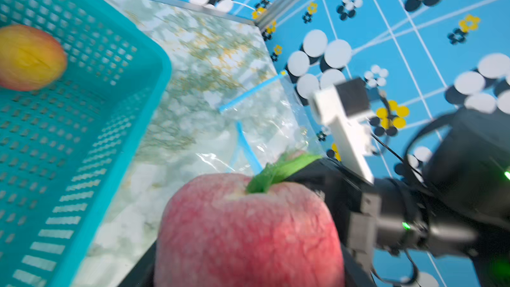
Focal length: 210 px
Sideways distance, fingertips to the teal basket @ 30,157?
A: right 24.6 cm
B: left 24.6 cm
B

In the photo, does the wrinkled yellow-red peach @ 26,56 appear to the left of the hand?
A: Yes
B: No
A

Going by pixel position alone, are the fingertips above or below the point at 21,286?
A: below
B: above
B

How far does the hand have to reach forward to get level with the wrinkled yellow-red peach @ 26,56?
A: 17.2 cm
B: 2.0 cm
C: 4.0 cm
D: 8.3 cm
A

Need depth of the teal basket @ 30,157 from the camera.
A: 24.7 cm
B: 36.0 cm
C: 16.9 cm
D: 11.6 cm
A

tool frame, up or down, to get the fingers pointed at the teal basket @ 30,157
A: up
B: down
B

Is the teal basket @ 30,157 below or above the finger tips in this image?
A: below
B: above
B

